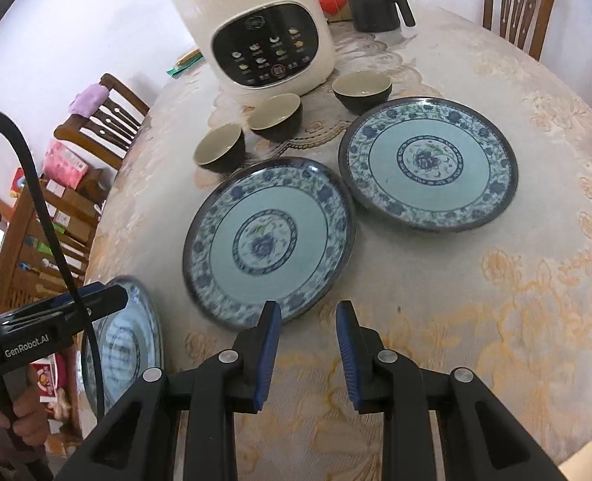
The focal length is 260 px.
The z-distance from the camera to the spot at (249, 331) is 9.5cm.
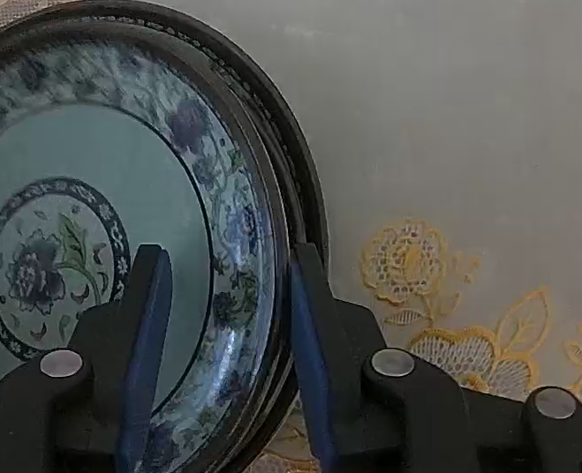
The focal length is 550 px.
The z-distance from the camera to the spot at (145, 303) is 10.0cm.
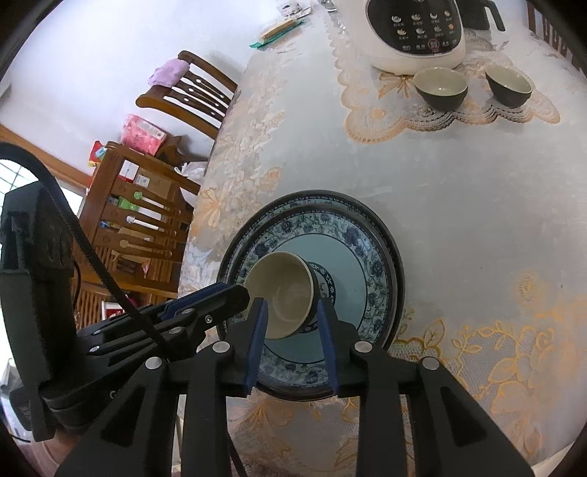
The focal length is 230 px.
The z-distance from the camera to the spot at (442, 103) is 15.0cm.
